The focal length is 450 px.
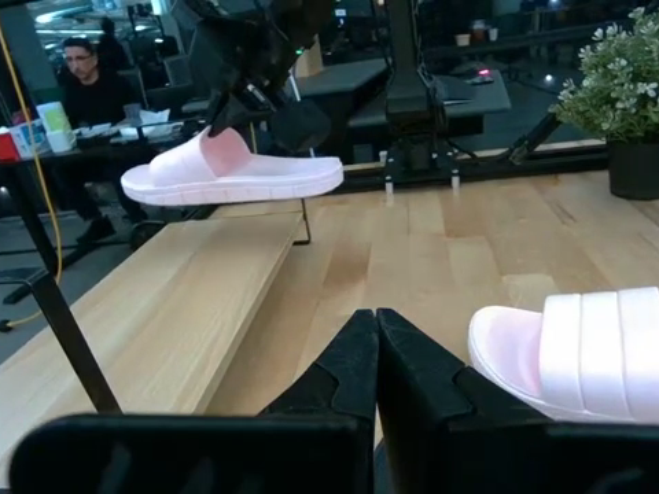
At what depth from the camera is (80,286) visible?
8.331ft

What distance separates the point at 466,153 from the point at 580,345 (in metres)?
0.588

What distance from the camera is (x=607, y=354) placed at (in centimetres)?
26.5

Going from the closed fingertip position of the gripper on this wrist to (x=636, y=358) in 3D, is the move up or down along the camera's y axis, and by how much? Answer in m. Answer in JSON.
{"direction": "down", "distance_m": 0.045}

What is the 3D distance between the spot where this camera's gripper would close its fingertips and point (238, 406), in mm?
280

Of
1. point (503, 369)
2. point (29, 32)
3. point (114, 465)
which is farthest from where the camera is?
point (29, 32)

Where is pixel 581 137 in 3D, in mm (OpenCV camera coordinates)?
(446, -193, 778)

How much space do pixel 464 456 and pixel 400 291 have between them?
432 millimetres

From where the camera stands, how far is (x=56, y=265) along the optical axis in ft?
9.299

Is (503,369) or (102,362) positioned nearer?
(503,369)

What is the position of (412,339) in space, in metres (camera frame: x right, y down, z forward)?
(0.016, 0.018, 0.084)

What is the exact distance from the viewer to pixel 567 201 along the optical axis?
622 mm

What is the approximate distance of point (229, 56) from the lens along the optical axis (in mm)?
382

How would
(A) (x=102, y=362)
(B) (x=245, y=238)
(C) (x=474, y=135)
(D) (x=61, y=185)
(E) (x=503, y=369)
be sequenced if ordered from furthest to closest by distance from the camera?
(D) (x=61, y=185), (C) (x=474, y=135), (B) (x=245, y=238), (A) (x=102, y=362), (E) (x=503, y=369)

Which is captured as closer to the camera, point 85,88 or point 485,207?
point 485,207

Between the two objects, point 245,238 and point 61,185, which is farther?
point 61,185

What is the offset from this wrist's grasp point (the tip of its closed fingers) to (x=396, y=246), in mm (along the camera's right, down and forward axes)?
(75, -21, 468)

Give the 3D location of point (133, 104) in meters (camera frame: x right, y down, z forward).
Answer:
(-0.968, -0.704, 2.215)

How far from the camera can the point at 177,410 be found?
29.8 centimetres

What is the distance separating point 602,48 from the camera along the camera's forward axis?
529mm

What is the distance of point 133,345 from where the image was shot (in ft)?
1.238

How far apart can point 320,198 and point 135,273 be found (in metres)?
0.379

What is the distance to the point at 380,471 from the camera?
0.813ft

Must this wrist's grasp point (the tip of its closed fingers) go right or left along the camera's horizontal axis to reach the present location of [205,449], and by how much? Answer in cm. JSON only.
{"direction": "left", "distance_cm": 2.1}

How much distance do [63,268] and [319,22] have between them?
118.25 inches

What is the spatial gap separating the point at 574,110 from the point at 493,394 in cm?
62.9

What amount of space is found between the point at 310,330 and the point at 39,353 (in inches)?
9.60
